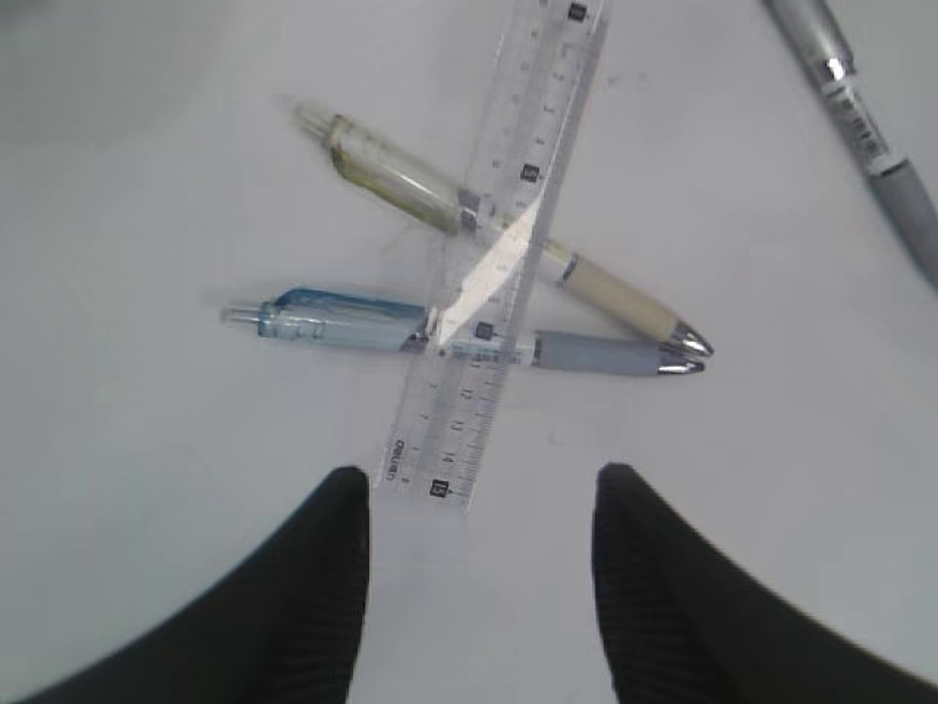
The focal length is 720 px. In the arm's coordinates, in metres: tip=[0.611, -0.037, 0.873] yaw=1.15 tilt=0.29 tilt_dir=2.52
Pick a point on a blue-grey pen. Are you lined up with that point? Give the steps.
Blue-grey pen: at (818, 52)
Spot straight below the gripper: (458, 400)
Gap right in the picture ≈ 0.113 m
Gap up in the picture ≈ 0.111 m
Picture right, in the arm's axes = (cos(yaw), sin(yaw)) = (cos(1.15), sin(1.15)) = (0.408, 0.913)
Picture up, in the arm's axes = (-sin(yaw), cos(yaw)) = (-0.913, 0.408)
Move = gap right × picture right + gap up × picture up = 0.113 × (0.408, 0.913) + 0.111 × (-0.913, 0.408) = (-0.055, 0.148) m
Goal = tip + move = (0.611, -0.037) + (-0.055, 0.148) = (0.556, 0.111) m
Distance to move = √((-0.055)² + 0.148²) = 0.158 m
Lined up (within 0.02 m)? 0.158 ≥ 0.02, so no
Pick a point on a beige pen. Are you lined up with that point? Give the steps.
Beige pen: at (375, 165)
Spot straight below the gripper: (458, 400)
Gap right in the picture ≈ -0.026 m
Gap up in the picture ≈ 0.073 m
Picture right, in the arm's axes = (cos(yaw), sin(yaw)) = (cos(1.15), sin(1.15)) = (0.408, 0.913)
Picture up, in the arm's axes = (-sin(yaw), cos(yaw)) = (-0.913, 0.408)
Move = gap right × picture right + gap up × picture up = -0.026 × (0.408, 0.913) + 0.073 × (-0.913, 0.408) = (-0.077, 0.006) m
Goal = tip + move = (0.611, -0.037) + (-0.077, 0.006) = (0.534, -0.031) m
Distance to move = √((-0.077)² + 0.006²) = 0.077 m
Lined up (within 0.02 m)? 0.077 ≥ 0.02, so no
